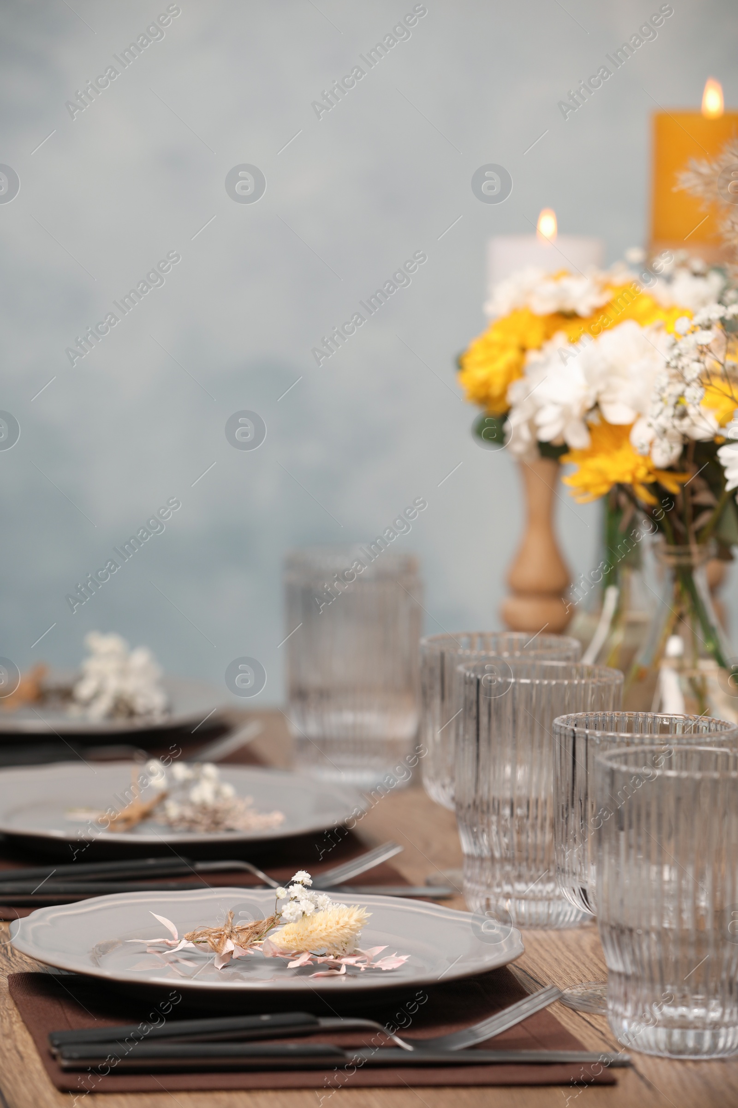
Q: Depth to the dried flower sprig on plate at <290, 939>, please. In centimetres, please. A rough figure will do. Leave out the unit.
A: 84
Q: Looking at this photo, what's the depth of the brown cloth napkin at <401, 1013>? In centimetres, please. A rough figure will do. Leave out the unit.
A: 82
Q: Estimate the camera's range to the silver fork at <468, 1032>. In centimetres, please. A rough figure will do. Leave out the unit.
A: 80
